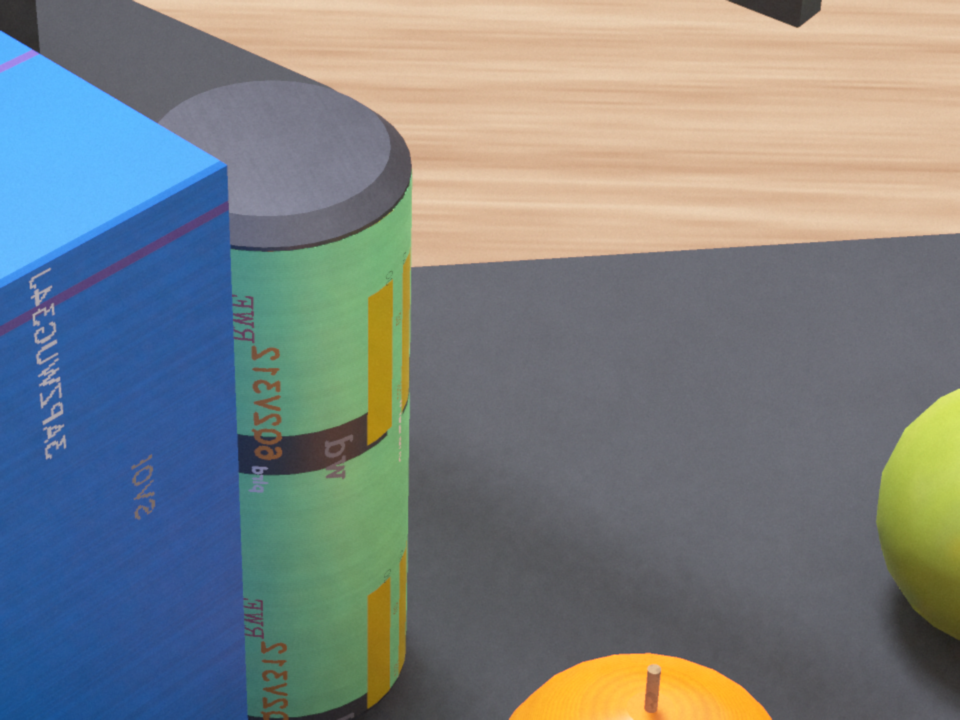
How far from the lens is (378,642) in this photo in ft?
1.888

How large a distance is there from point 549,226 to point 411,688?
17.5 centimetres

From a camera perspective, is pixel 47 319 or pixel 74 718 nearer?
pixel 47 319

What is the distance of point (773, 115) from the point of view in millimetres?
777

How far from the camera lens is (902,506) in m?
0.590

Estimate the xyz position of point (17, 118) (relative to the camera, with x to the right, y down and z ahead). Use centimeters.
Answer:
(-7.2, -3.8, 43.6)

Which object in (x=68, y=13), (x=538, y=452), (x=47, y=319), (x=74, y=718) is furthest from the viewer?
(x=68, y=13)

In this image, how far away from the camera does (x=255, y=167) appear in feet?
1.682

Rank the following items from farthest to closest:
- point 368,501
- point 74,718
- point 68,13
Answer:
1. point 68,13
2. point 368,501
3. point 74,718

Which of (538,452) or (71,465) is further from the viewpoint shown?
(538,452)

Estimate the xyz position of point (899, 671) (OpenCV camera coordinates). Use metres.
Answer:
(0.091, 0.068, 0.604)

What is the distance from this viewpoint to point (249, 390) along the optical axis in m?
0.521

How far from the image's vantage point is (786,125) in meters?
0.773

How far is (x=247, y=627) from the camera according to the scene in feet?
1.835

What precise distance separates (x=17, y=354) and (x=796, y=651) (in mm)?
248

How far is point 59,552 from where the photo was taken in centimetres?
44.1

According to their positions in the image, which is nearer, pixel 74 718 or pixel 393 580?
pixel 74 718

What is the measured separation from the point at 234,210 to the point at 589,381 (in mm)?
194

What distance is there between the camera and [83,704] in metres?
0.464

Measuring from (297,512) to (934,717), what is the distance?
0.492 feet

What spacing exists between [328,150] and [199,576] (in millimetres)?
90

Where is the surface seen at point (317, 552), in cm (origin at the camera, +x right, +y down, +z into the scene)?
(-3.2, 3.8, 54.8)

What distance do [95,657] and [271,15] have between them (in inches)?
14.99
